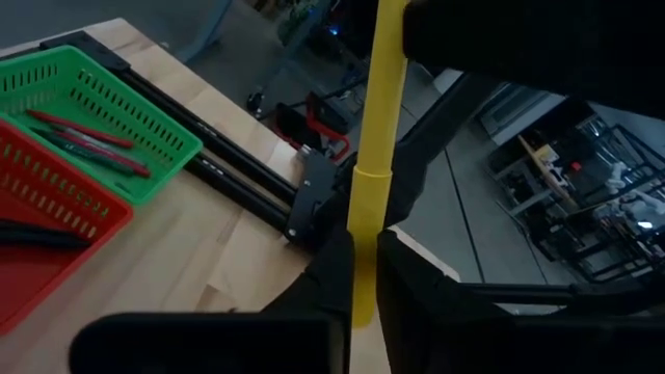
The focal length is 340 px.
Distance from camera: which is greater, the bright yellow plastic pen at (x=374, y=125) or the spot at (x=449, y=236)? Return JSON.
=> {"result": "spot at (x=449, y=236)"}
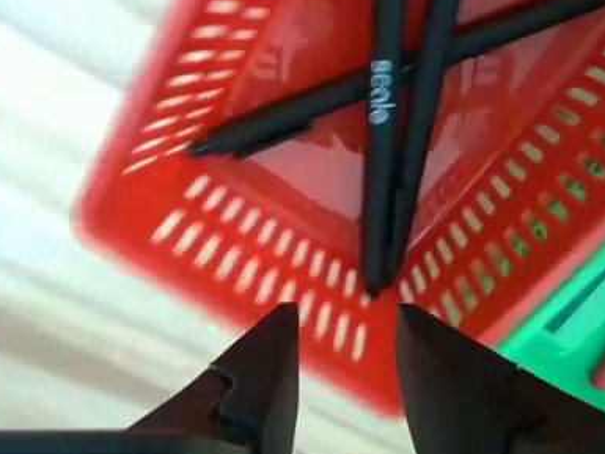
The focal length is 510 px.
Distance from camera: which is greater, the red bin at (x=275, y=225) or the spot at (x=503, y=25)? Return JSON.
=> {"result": "red bin at (x=275, y=225)"}
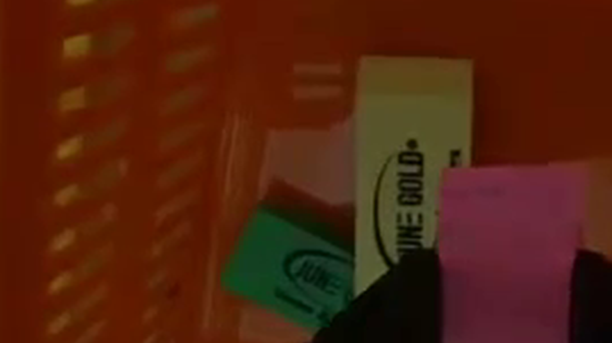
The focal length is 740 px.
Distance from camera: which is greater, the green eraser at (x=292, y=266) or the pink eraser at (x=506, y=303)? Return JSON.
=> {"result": "green eraser"}
